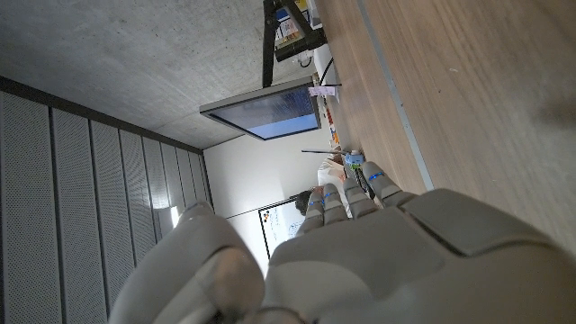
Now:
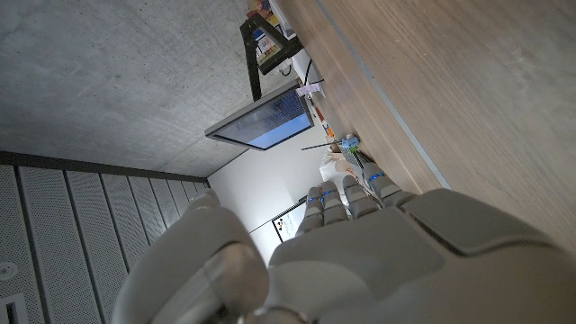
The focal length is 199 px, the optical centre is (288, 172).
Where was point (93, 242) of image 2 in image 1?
[67, 190]
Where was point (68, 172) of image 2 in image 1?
[54, 110]
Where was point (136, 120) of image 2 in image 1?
[136, 73]
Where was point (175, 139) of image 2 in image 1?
[175, 103]
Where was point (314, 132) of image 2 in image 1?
[319, 135]
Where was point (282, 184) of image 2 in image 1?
[276, 178]
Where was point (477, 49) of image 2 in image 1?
out of view
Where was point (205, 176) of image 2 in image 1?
[201, 148]
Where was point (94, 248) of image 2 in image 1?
[66, 196]
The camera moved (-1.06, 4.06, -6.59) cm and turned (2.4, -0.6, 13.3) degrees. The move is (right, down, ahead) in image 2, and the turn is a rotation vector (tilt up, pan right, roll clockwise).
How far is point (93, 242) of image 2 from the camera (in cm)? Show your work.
Match in image 1: (67, 190)
Lens distortion: small
With the camera's turn undone = (67, 190) rotated by (-2.4, 0.6, -13.3) degrees = (80, 248)
Shift in x = 80 - 93 = -13 px
Pixels from centre = 80 - 288 = -208 px
Depth = (focal length * move right - pixels from centre * move ahead) / shift = (199 * (-1.06) - (-208) * (-6.59)) / (-13) = (-210.94 - 1370.72) / (-13) = -1581.66 / (-13) = 121.7 cm
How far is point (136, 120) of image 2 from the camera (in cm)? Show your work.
Match in image 1: (136, 73)
Lens distortion: small, but non-square pixels can throw off triangulation
Depth ≈ 134.2 cm
